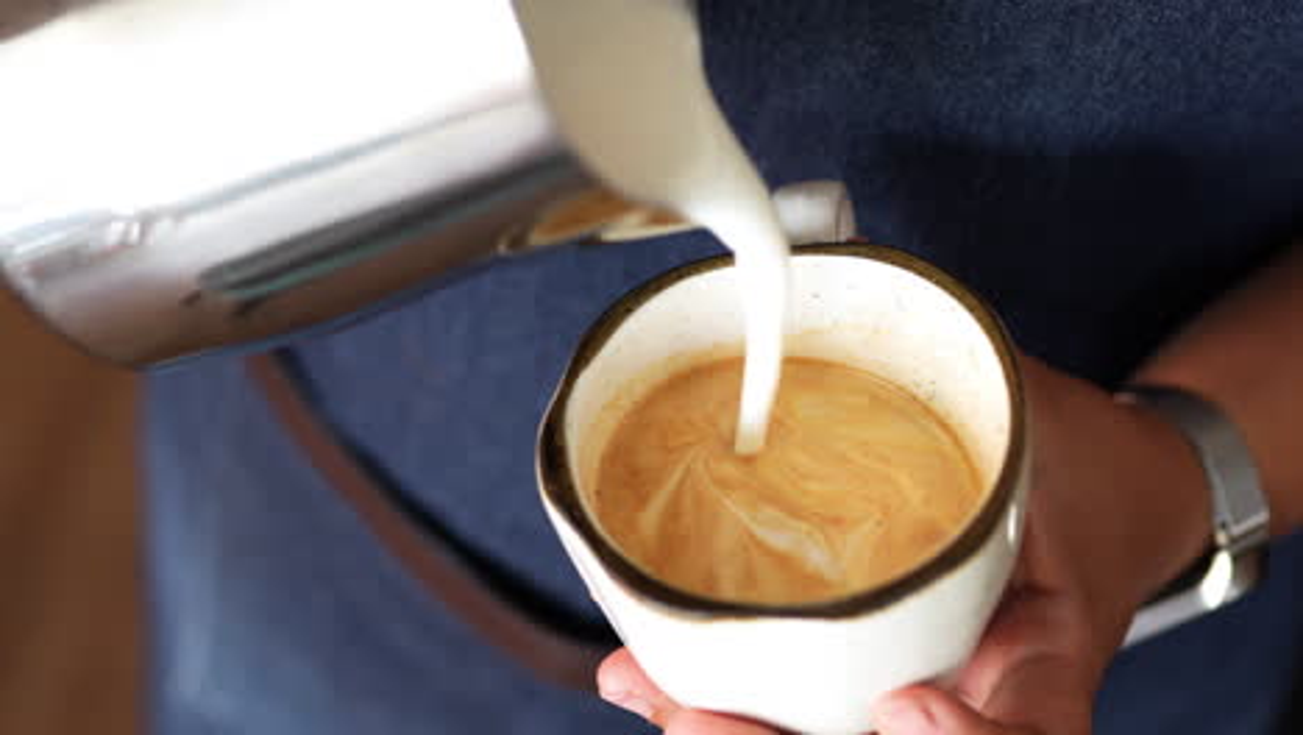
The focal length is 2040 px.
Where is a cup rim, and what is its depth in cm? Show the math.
Position in the image: (842, 605)
Endpoints: (541, 477), (1025, 432)
Span in pixels = √((1025 - 541)² + (477 - 432)²) = 486 px
Real span ≈ 8.4 cm
Depth = focal length · real span / span in pixels = 2040 · 8.4 / 486 = 35.3 cm
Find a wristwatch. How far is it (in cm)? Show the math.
Position in the image: (1226, 513)
Endpoints: (1206, 613), (1209, 402)
Span in pixels = √((1209 - 1206)² + (613 - 402)²) = 211 px
Real span ≈ 5.0 cm
Depth = focal length · real span / span in pixels = 2040 · 5.0 / 211 = 48.3 cm
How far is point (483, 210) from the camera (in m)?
0.345
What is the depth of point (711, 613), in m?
0.344
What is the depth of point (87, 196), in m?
0.334
